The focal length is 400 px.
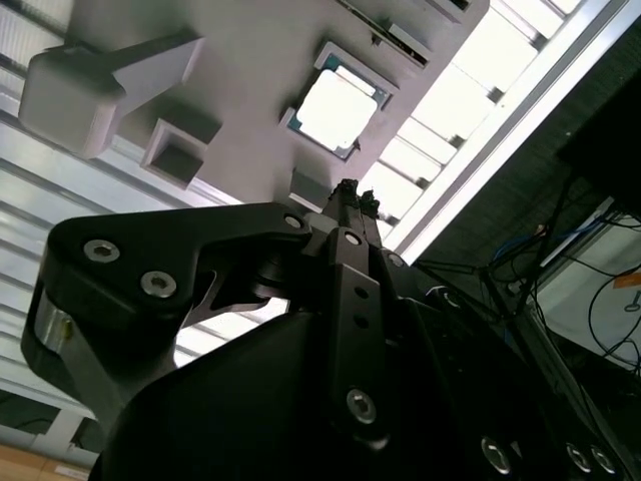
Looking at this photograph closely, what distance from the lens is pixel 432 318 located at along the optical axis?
9.9cm

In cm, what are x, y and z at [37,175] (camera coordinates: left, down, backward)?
(22.3, -5.0, -31.2)

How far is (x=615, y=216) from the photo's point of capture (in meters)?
1.10

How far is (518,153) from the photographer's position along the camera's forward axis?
3.837 feet

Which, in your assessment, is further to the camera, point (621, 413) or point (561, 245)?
point (621, 413)

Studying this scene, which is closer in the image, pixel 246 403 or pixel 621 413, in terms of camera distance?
pixel 246 403

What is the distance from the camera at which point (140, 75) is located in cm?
18.0

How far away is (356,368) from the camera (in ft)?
0.23

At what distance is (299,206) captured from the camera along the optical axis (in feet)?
1.04

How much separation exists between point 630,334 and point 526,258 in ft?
1.64

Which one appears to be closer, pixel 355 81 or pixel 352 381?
pixel 352 381

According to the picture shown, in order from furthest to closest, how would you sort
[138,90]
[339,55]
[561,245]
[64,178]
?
1. [561,245]
2. [64,178]
3. [339,55]
4. [138,90]

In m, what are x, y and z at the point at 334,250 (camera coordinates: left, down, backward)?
(-0.004, 0.003, -0.111)

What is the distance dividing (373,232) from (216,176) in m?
0.19

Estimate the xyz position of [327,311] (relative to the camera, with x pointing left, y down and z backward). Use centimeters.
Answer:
(-0.2, 1.6, -8.7)

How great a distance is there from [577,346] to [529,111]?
149.3 centimetres

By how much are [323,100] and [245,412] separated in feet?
0.75

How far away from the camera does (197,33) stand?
251 mm

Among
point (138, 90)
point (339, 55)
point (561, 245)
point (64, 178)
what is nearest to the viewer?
point (138, 90)

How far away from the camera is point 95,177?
31.3 centimetres

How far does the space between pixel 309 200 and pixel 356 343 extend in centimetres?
20.3

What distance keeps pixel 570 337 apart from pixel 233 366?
1.63 meters

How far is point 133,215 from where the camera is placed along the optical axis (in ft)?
0.29
